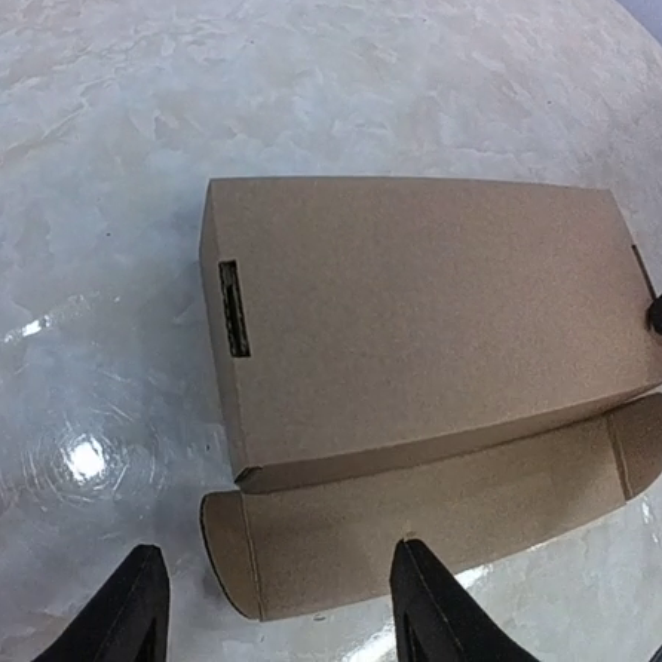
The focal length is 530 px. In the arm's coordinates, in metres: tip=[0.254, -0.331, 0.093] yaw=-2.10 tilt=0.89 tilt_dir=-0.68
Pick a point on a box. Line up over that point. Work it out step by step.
Box: pixel (434, 343)
Spot straight below the gripper: (232, 550)
Gap right in the picture ≈ 0.055 m
Gap up in the picture ≈ 0.060 m
Picture right, in the arm's axes = (cos(yaw), sin(yaw)) = (cos(-2.10), sin(-2.10)) = (-0.505, -0.863)
Picture up, in the arm's axes = (-sin(yaw), cos(yaw)) = (0.863, -0.505)
Move = gap right × picture right + gap up × picture up = 0.055 × (-0.505, -0.863) + 0.060 × (0.863, -0.505) = (0.024, -0.078) m
New position = tip + move = (0.254, -0.331) + (0.024, -0.078) = (0.278, -0.409) m
Length of the move = √(0.024² + (-0.078)²) = 0.082 m
Lined up already (within 0.02 m)? 0.082 ≥ 0.02, so no
